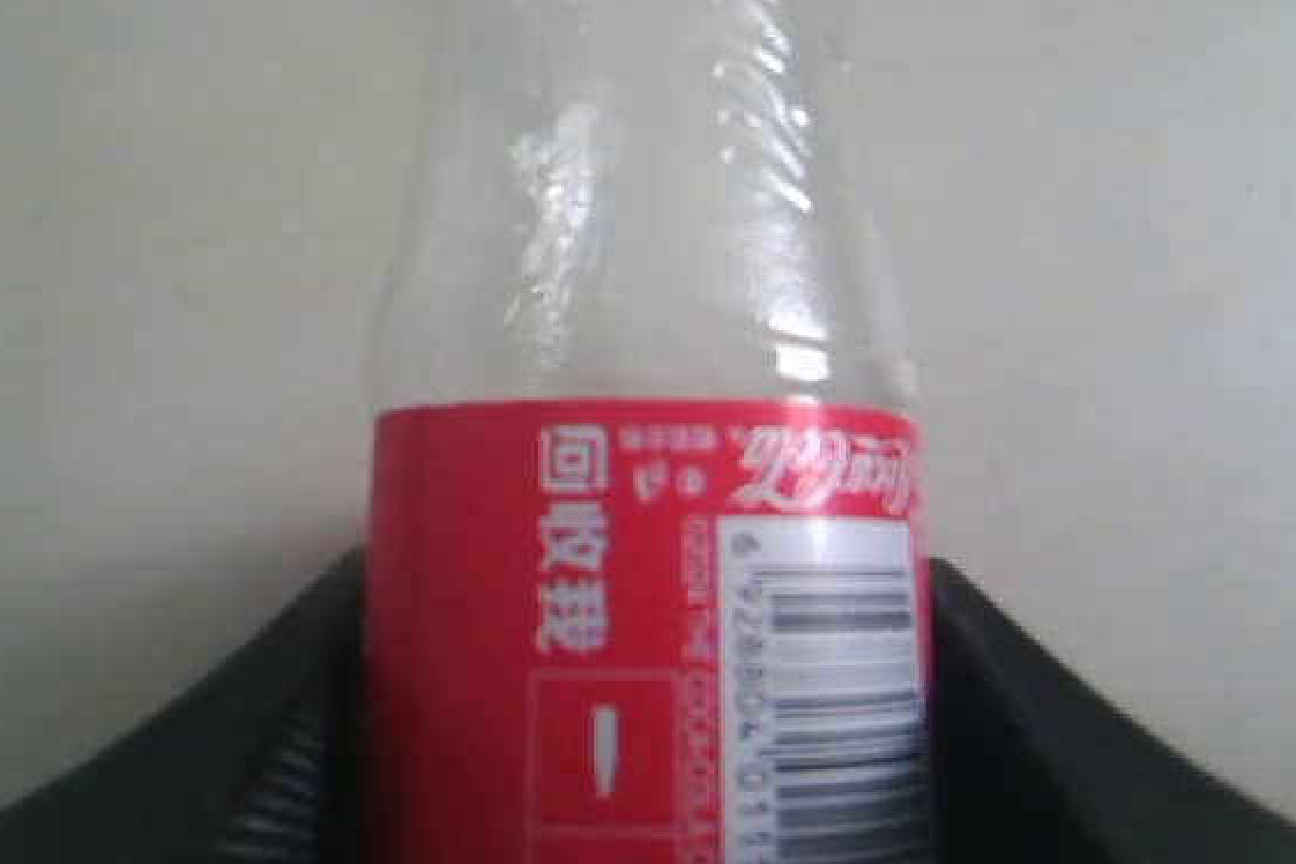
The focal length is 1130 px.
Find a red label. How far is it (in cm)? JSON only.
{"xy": [648, 611], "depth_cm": 8.2}
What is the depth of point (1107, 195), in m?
0.19
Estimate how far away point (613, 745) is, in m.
0.08
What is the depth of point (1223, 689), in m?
0.17
